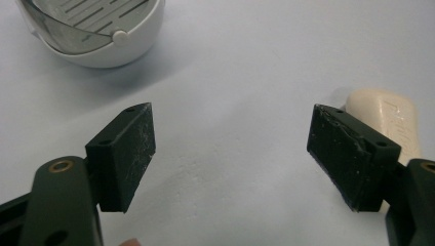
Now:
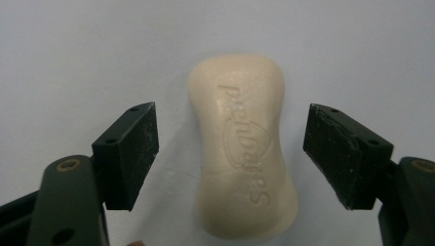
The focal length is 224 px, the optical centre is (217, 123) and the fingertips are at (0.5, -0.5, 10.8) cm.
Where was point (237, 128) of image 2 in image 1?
[397, 128]
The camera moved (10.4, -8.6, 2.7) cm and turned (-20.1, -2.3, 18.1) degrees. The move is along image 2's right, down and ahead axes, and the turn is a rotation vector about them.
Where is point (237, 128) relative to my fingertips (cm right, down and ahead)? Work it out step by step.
In image 1: (397, 128)
Lens distortion: small
Without the rotation = (397, 128) rotated by (20.1, 2.3, -18.1) degrees = (411, -22)
Shift in x = 411 − 237 = 174 px
Pixels from centre = 411 − 217 = 194 px
Depth = (focal length × move right − pixels from centre × move ahead) / shift = (224 × 10.4 − 194 × 2.7) / 174 = (2329.6 − 523.8) / 174 = 1805.8 / 174 = 10.4 cm
Right of the camera = (x − centre x) × depth / focal length = (237 − 217) × 10.4 / 224 = 0.9 cm
Down from the camera = (y − centre y) × depth / focal length = (128 − 123) × 10.4 / 224 = 0.2 cm
Offset = (right, down, depth) − fingertips = (0.9, 0.2, 10.4) − (0.5, -0.5, 10.8) = (0.4, 0.7, -0.4) cm
Would the fingertips close on that exact spot? yes
